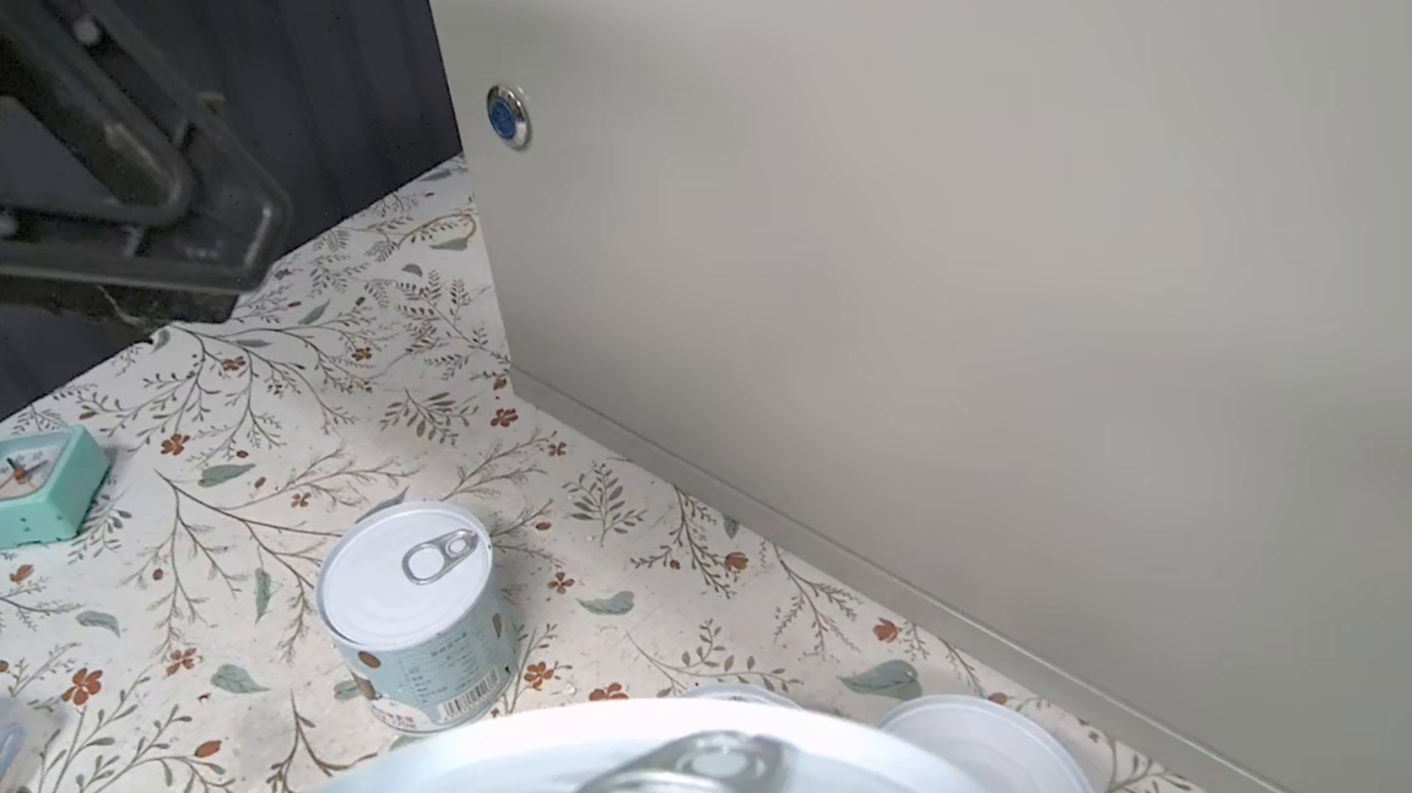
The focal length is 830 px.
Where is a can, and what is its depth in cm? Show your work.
Position in the image: (407, 596)
Edge pixels: (337, 644), (497, 591)
Size in the image = sqrt((497 - 337)**2 + (644 - 591)**2) = 169 px
Physical size ~ 6.5 cm
Distance from the camera = focal length * physical size / size in the image = 830 * 6.5 / 169 = 31.9 cm
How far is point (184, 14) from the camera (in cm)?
59.5
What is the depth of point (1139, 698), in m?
0.314
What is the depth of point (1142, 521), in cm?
27.1
